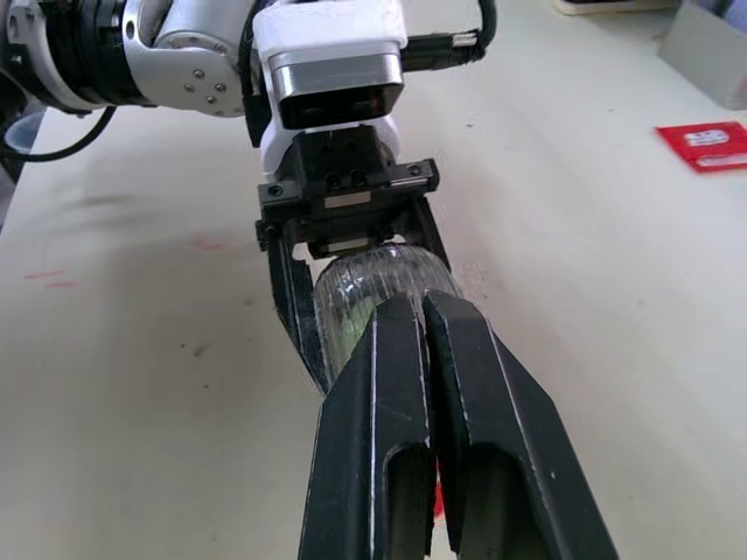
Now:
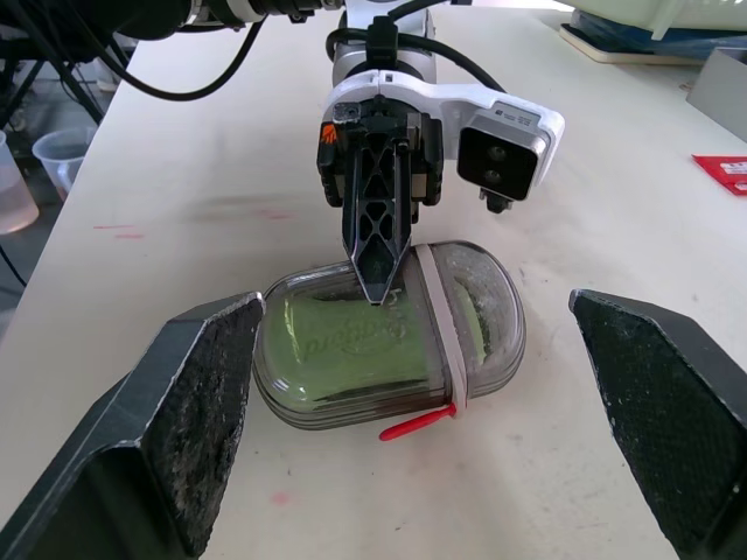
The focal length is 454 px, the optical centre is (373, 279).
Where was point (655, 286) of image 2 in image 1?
[599, 294]
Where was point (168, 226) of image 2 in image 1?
[99, 269]
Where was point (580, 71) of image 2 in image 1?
[545, 29]
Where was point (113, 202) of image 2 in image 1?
[43, 244]
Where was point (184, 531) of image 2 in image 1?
on the gripper
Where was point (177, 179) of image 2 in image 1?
[110, 209]
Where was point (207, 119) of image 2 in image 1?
[142, 131]
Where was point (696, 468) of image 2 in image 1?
on the gripper
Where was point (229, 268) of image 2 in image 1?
[159, 314]
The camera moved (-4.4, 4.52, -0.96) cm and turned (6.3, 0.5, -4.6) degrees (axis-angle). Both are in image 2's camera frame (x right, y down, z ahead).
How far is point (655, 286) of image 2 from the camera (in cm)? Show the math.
Match in image 1: (599, 294)
Lens distortion: small
With the camera's turn undone = (599, 294) rotated by (-6.3, -0.5, 4.6) degrees = (593, 362)
Shift in y = 362 - 286 = 76 px
Pixels from centre = 362 - 279 = 83 px
Depth = (focal length * move down - pixels from centre * move ahead) / shift = (454 * 4.52 - 83 * (-0.96)) / 76 = (2052.08 - (-79.68)) / 76 = 2131.76 / 76 = 28.0 cm
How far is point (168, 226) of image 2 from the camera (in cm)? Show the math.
Match in image 1: (99, 269)
Lens distortion: small
With the camera's turn undone = (99, 269) rotated by (-6.3, -0.5, 4.6) degrees = (93, 297)
Shift in x = 93 - 168 = -75 px
Pixels from centre = 93 - 373 = -280 px
Depth = (focal length * move right - pixels from centre * move ahead) / shift = (454 * (-4.4) - (-280) * (-0.96)) / (-75) = (-1997.6 - 268.8) / (-75) = -2266.4 / (-75) = 30.2 cm
